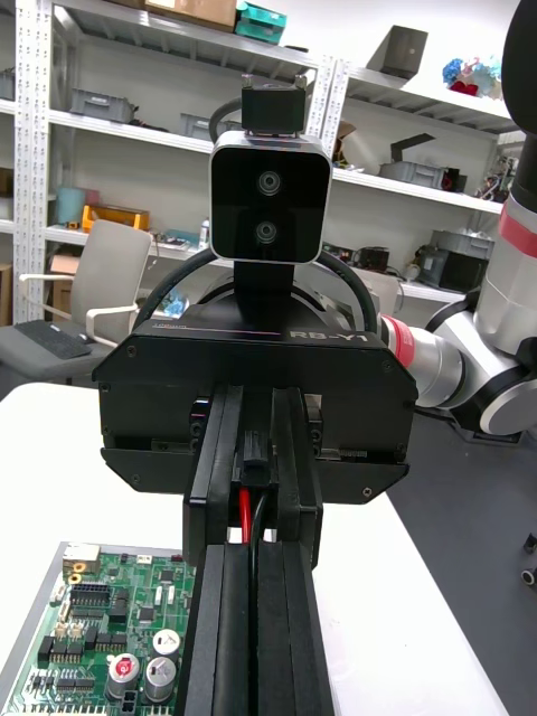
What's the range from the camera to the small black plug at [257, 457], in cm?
12.2 centimetres
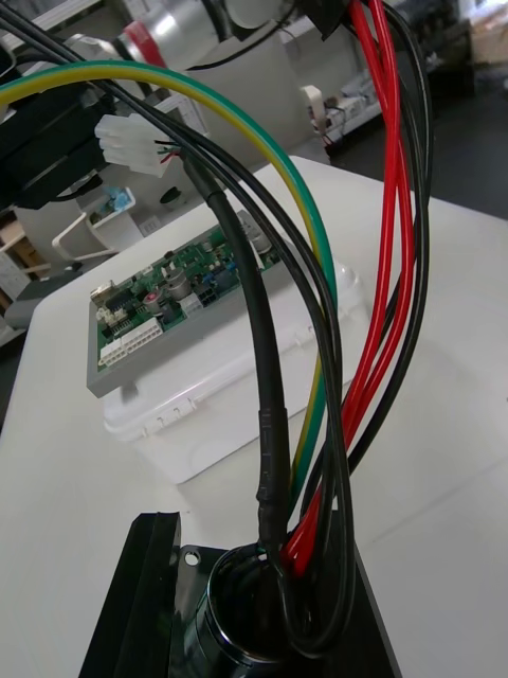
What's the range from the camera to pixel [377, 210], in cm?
65.5 centimetres
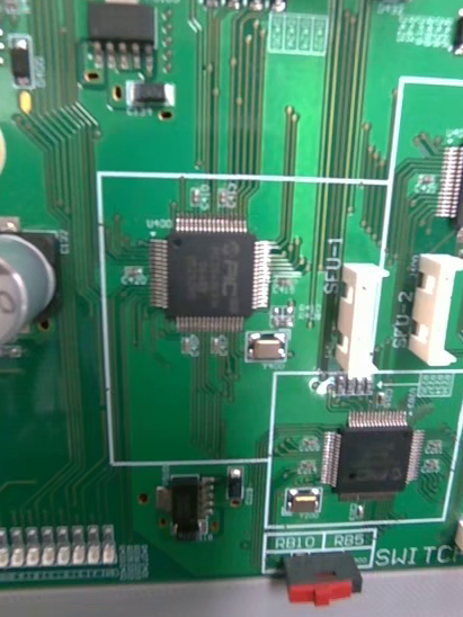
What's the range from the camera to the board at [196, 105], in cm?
4.7 centimetres
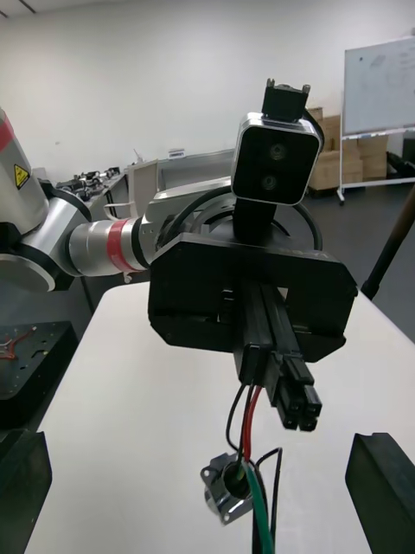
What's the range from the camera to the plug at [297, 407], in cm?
10.2 centimetres
